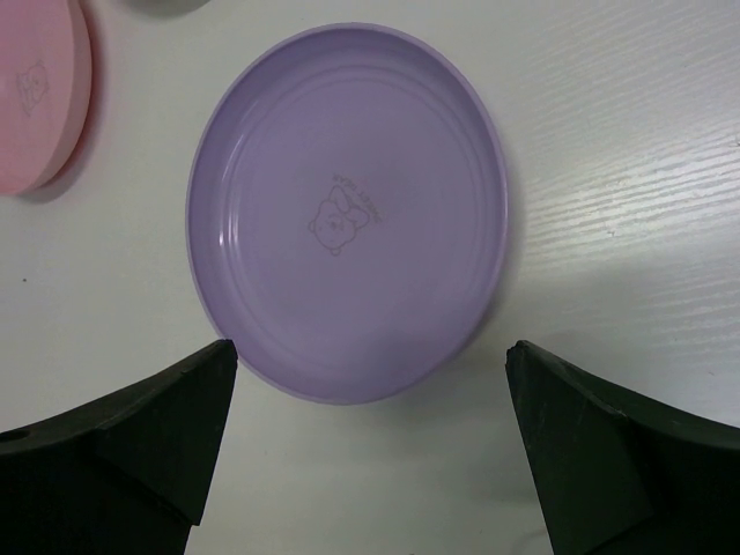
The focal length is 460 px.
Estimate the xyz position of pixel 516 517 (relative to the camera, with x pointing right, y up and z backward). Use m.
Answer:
(0.069, -0.117, -0.226)

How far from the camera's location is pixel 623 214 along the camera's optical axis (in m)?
0.20

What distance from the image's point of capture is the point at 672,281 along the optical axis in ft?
0.62

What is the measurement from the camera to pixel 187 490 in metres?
0.11

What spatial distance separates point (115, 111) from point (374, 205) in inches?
9.37

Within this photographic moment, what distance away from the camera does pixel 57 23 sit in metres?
0.36

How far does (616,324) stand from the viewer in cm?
20.1

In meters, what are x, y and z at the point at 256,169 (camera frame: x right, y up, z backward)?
(-0.077, 0.071, -0.285)

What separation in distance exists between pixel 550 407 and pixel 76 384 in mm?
412

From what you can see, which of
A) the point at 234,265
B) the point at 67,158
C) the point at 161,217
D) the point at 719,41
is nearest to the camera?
the point at 719,41

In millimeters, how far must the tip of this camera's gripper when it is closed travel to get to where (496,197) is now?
105

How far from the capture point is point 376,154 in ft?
0.81

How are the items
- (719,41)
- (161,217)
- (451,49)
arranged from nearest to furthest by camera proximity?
(719,41), (451,49), (161,217)

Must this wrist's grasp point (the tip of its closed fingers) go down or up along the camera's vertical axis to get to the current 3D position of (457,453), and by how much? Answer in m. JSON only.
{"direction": "down", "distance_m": 0.068}

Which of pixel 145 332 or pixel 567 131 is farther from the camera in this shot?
pixel 145 332

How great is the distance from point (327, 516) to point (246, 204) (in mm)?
201

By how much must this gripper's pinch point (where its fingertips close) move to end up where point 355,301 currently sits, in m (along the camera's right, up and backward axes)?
(-0.010, 0.011, -0.110)

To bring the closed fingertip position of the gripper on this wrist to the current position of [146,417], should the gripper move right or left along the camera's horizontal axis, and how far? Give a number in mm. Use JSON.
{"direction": "left", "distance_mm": 44}

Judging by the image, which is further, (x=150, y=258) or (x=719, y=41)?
(x=150, y=258)

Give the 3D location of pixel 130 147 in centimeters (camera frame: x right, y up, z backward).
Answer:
(-18.7, 10.2, -33.9)

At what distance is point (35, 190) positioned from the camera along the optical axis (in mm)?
399

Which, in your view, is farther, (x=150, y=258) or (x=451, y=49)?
(x=150, y=258)

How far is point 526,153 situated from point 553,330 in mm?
84

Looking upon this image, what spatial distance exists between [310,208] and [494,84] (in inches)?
4.74

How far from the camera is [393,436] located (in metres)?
0.25

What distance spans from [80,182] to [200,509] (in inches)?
13.74

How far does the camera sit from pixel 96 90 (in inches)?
13.89
